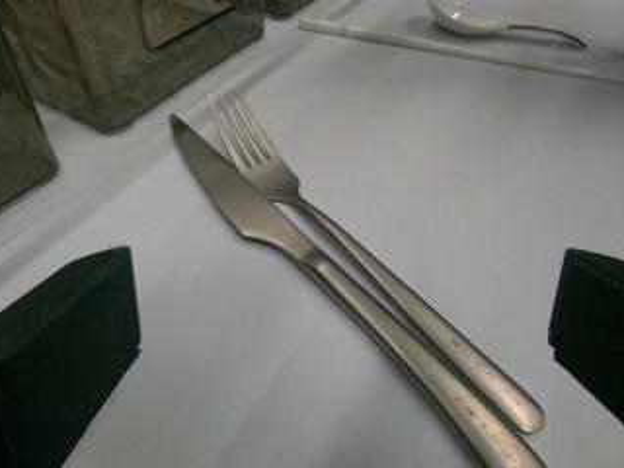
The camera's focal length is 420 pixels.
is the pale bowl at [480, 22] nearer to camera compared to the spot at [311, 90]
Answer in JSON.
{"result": false}
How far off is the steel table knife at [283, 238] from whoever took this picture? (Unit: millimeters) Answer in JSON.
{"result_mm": 183}
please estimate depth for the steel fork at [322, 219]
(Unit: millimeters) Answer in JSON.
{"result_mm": 192}
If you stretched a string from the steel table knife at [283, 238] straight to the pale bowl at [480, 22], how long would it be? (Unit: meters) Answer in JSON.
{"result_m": 0.264}
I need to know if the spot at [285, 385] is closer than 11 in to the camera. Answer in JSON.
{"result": true}
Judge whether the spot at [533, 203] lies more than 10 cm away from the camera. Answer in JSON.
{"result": true}
